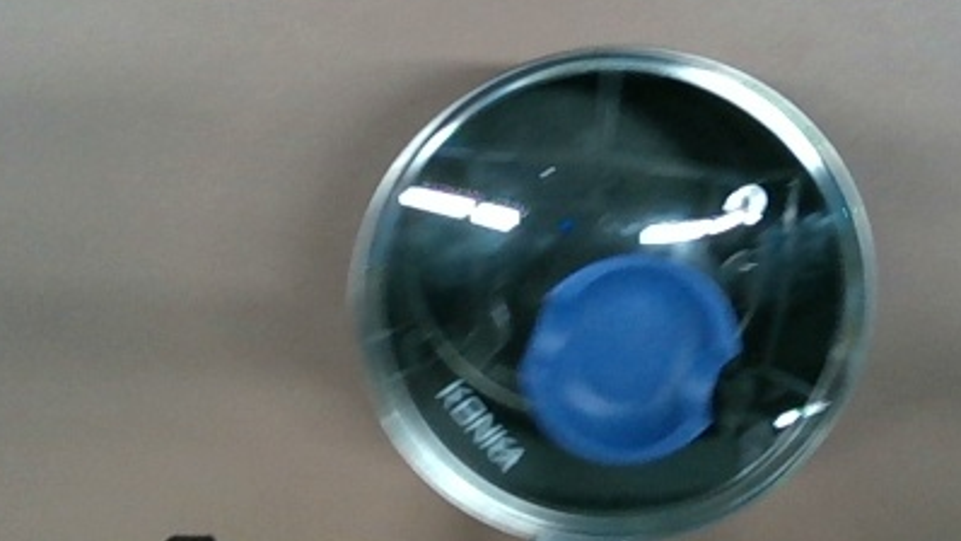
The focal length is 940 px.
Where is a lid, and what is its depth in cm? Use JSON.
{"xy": [612, 264], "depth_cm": 25.9}
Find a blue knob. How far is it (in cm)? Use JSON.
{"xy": [633, 341], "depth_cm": 26.3}
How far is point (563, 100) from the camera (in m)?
0.307
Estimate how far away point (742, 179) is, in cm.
31.2
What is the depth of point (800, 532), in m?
0.422
